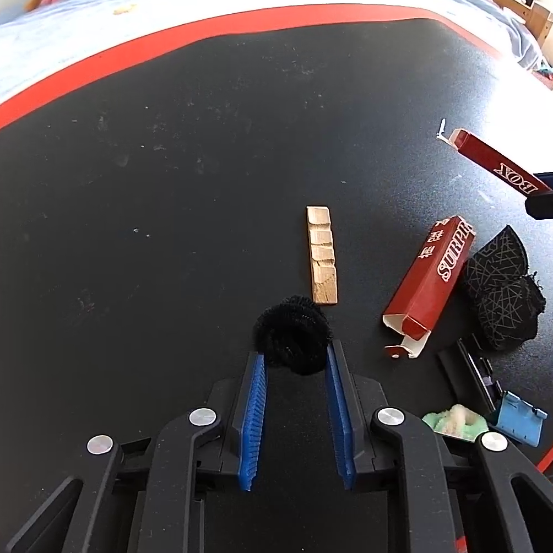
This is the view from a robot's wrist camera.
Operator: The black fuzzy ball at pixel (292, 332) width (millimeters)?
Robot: Around 27 millimeters.
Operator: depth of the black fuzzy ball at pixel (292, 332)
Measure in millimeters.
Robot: Around 116 millimeters.
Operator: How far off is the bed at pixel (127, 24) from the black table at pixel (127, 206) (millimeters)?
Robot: Around 543 millimeters.
